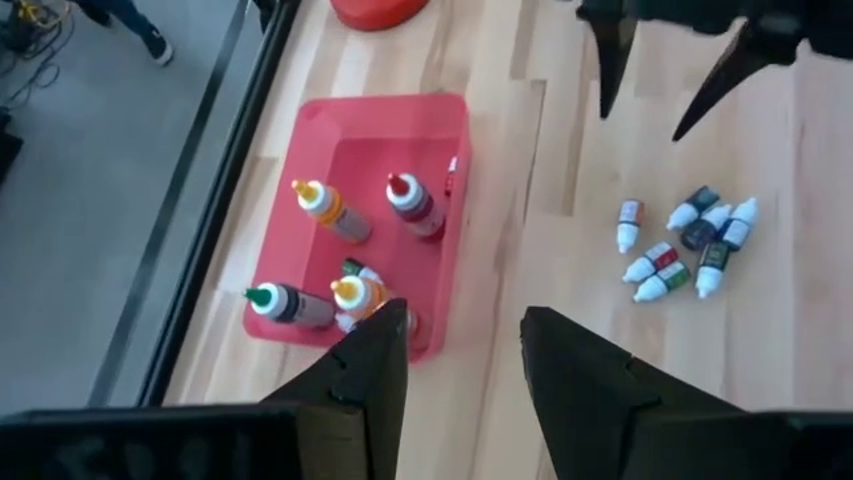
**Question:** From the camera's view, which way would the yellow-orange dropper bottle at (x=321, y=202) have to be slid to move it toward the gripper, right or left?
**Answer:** Right.

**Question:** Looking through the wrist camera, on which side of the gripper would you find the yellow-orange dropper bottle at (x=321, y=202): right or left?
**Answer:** Left.

